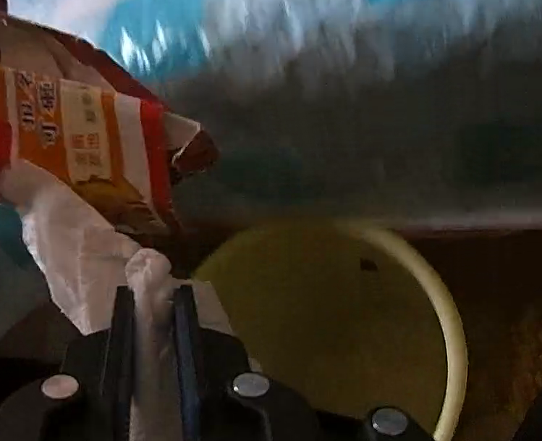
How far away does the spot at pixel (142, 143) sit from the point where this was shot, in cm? around 13.0 cm
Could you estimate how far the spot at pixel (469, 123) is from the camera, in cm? around 13.9 cm
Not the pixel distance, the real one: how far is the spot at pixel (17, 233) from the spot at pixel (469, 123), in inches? around 12.4 in
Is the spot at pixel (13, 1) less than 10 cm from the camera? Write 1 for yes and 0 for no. 0
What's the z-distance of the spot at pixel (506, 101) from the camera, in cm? around 12.3 cm
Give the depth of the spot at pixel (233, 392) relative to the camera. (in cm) around 7.8 cm
